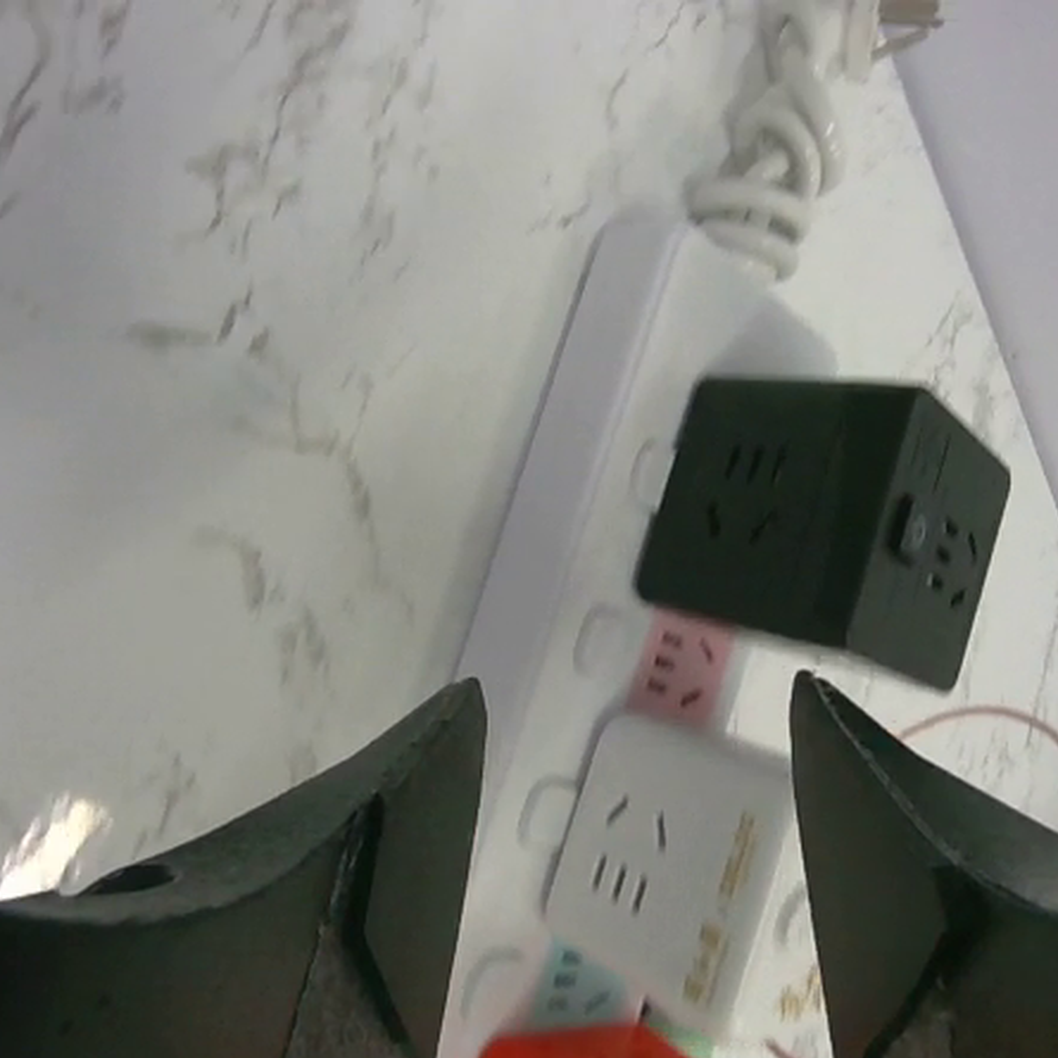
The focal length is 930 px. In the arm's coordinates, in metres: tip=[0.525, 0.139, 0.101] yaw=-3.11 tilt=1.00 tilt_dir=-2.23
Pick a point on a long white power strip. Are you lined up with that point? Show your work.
Long white power strip: at (669, 315)
Spot straight below the gripper: (367, 612)
Offset right in the picture ≈ 0.062 m
Offset up in the picture ≈ 0.066 m
Picture right, in the arm's axes = (cos(yaw), sin(yaw)) = (cos(-3.11), sin(-3.11)) = (-1.000, -0.032)
Picture up, in the arm's axes = (-sin(yaw), cos(yaw)) = (0.032, -1.000)
Move = offset right * picture right + offset up * picture up = 0.062 * (-1.000, -0.032) + 0.066 * (0.032, -1.000) = (-0.060, -0.068) m
New position = tip + move = (0.525, 0.139) + (-0.060, -0.068) = (0.465, 0.071) m
Distance to move = sqrt((-0.060)^2 + (-0.068)^2) = 0.091 m
Lined up (within 0.02 m)? 0.091 >= 0.02, so no
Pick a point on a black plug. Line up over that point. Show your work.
Black plug: at (828, 517)
Spot straight below the gripper: (367, 612)
Offset right in the picture ≈ 0.065 m
Offset up in the picture ≈ 0.022 m
Picture right, in the arm's axes = (cos(yaw), sin(yaw)) = (cos(-3.11), sin(-3.11)) = (-1.000, -0.032)
Picture up, in the arm's axes = (-sin(yaw), cos(yaw)) = (0.032, -1.000)
Move = offset right * picture right + offset up * picture up = 0.065 * (-1.000, -0.032) + 0.022 * (0.032, -1.000) = (-0.064, -0.024) m
New position = tip + move = (0.525, 0.139) + (-0.064, -0.024) = (0.461, 0.115) m
Distance to move = sqrt((-0.064)^2 + (-0.024)^2) = 0.068 m
Lined up before the move (within 0.02 m)? 0.068 >= 0.02, so no
